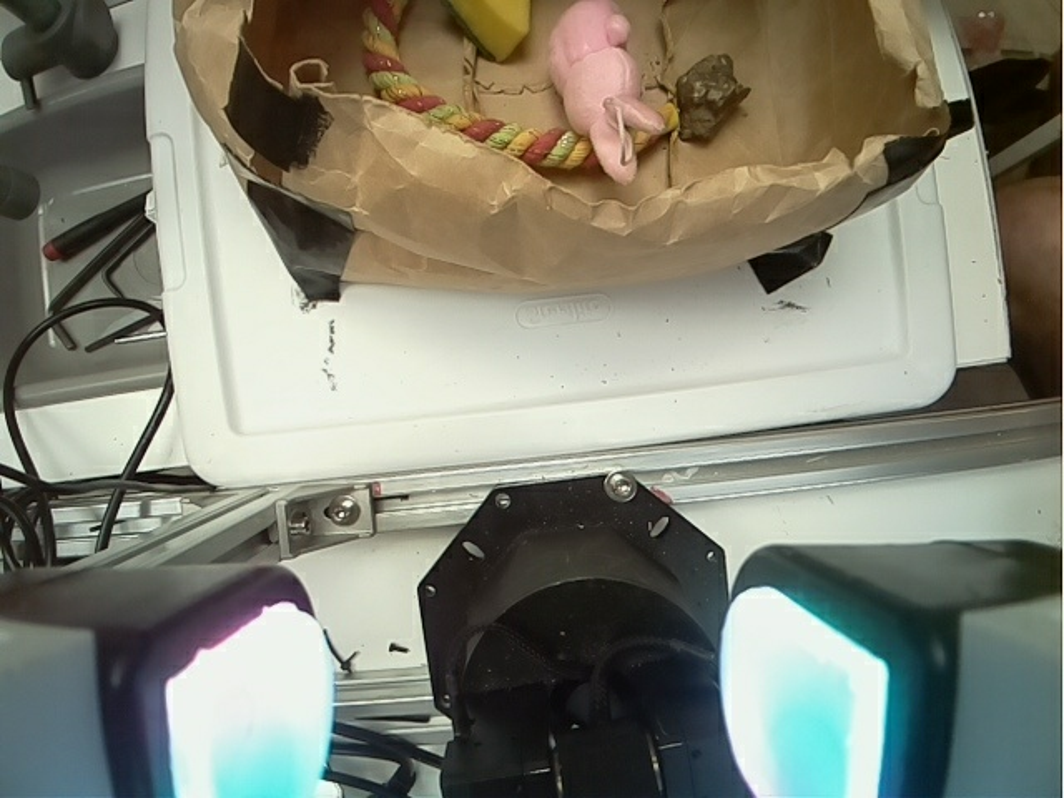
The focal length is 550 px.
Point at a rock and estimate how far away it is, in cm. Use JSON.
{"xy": [710, 92], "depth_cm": 25.8}
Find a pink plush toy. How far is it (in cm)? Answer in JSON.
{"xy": [596, 75], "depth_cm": 24.2}
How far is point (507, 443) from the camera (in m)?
0.28
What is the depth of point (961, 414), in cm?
27.5
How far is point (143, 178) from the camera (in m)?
0.29
